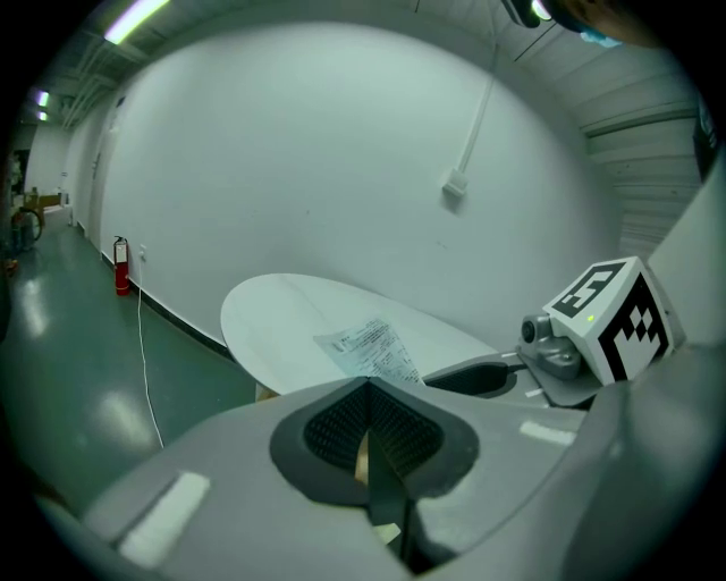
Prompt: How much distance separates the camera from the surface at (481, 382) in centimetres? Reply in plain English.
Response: Depth: 12.6 centimeters.

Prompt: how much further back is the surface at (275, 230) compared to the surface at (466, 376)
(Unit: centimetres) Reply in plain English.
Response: By about 52.1 centimeters.

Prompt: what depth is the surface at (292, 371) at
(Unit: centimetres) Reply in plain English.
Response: 20.9 centimeters.

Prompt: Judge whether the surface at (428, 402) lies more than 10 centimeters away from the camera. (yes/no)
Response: no

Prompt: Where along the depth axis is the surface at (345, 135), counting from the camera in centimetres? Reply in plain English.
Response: 54.2 centimeters, roughly.

